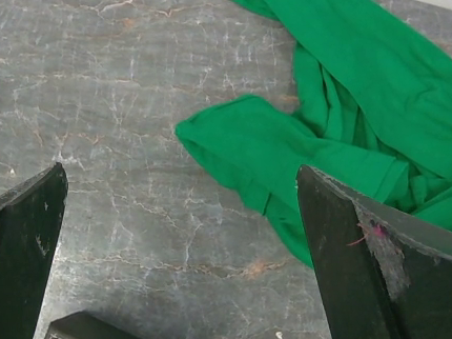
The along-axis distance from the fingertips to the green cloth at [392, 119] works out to 17.1 centimetres.
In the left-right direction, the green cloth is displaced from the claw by 20.0 centimetres right.
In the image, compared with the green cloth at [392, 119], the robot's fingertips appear lower.
